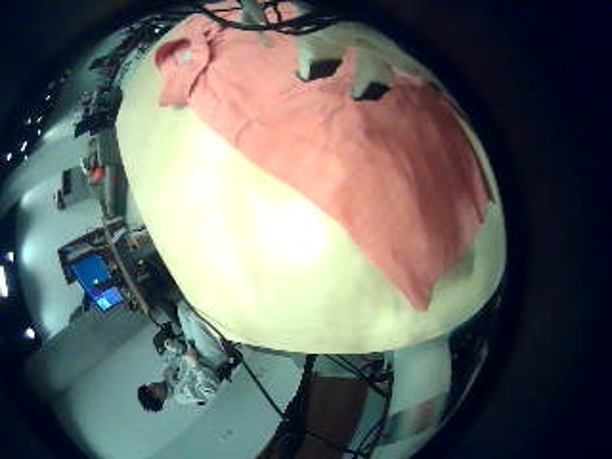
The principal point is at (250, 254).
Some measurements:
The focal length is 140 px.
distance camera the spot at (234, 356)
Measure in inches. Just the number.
43.7
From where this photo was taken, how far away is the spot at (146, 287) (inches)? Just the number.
59.6
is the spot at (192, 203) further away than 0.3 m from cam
no
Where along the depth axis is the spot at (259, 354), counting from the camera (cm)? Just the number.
163.9
